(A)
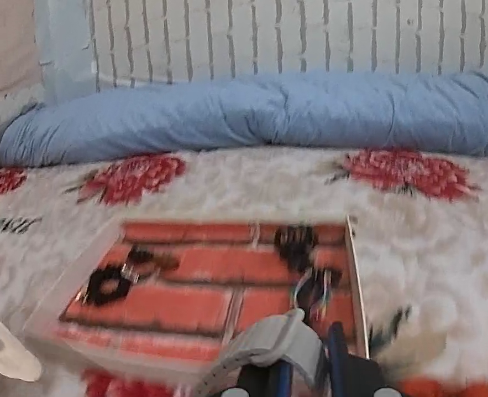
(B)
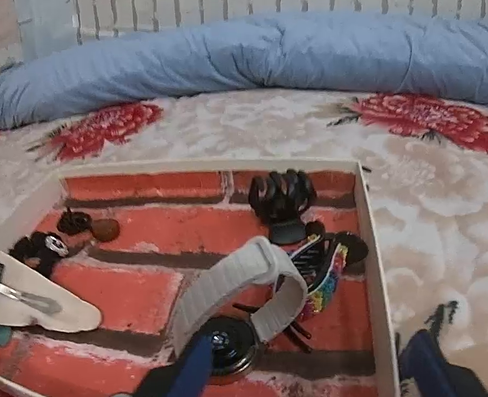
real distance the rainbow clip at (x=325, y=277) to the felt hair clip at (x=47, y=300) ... 18.9 cm.
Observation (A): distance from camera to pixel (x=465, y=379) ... 20.5 cm.
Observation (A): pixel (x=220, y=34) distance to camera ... 110.3 cm.
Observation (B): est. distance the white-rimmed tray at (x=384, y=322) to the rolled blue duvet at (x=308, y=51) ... 56.1 cm.
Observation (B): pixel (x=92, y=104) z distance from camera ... 70.6 cm.
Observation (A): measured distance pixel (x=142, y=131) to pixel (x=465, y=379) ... 82.2 cm.
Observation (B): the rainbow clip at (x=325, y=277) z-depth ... 18.7 cm.
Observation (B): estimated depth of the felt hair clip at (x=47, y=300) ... 20.3 cm.
